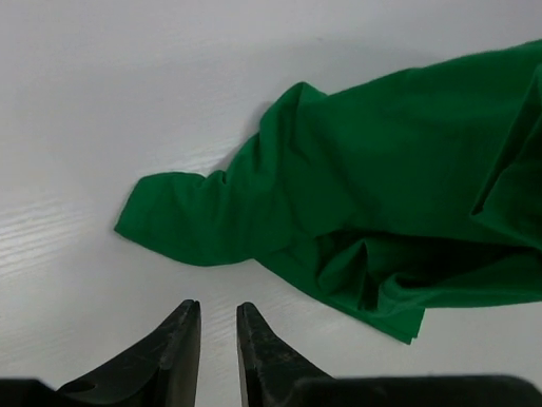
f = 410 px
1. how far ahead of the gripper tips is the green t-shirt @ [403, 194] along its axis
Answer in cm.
11.4
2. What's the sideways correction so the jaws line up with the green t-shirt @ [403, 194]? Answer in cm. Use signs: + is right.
11.4
